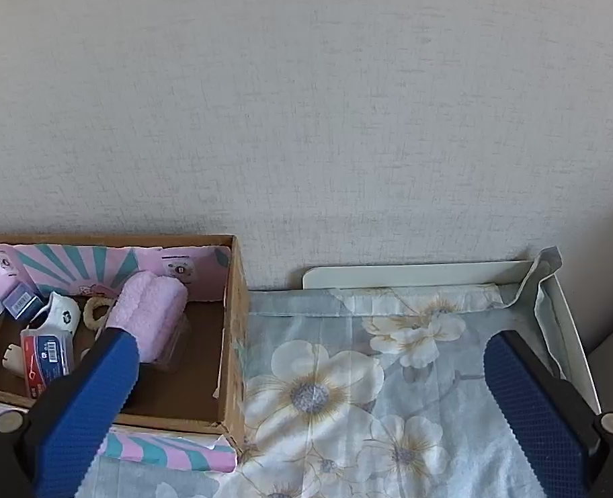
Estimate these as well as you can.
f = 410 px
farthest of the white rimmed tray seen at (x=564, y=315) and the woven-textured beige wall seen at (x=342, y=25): The white rimmed tray
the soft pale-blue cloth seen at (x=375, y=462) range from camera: 32.3 centimeters
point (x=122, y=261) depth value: 35.8 centimeters
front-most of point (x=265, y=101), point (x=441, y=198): Point (x=265, y=101)
